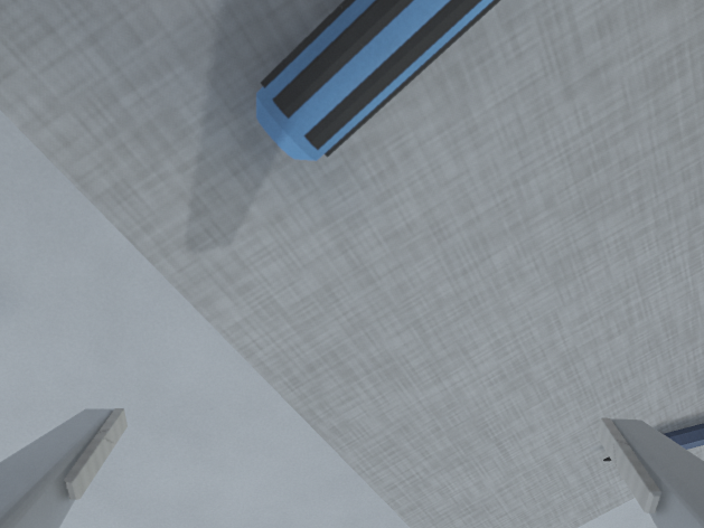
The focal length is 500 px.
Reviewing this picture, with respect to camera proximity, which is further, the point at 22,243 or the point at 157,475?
the point at 157,475

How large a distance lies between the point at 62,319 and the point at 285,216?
59mm

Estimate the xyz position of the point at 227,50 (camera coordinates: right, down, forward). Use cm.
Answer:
(-2.4, -4.2, 9.8)

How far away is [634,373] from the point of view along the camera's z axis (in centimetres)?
17.5

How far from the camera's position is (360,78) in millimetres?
88

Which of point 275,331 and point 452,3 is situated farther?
point 275,331

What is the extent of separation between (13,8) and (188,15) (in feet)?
0.096

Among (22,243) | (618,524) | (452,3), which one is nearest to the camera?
(452,3)

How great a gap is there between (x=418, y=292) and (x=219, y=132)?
0.066 m

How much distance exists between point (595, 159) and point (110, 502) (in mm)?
170

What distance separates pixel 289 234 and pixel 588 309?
0.096 metres

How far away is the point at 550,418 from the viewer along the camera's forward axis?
177mm

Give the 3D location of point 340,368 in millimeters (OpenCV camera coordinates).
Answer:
(-3, 30, 145)

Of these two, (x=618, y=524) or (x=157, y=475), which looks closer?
(x=157, y=475)

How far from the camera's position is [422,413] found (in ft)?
0.531

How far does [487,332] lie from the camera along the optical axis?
5.91 inches

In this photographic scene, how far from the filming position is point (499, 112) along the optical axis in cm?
11.6

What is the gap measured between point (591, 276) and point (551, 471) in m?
0.089

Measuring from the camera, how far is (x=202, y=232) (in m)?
0.115

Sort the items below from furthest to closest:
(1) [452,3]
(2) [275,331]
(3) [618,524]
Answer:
(3) [618,524]
(2) [275,331]
(1) [452,3]

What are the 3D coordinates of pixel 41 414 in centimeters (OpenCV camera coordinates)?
(-8.1, 3.9, 13.2)

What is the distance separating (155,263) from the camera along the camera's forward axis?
0.117 metres

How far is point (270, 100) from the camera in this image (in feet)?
0.297
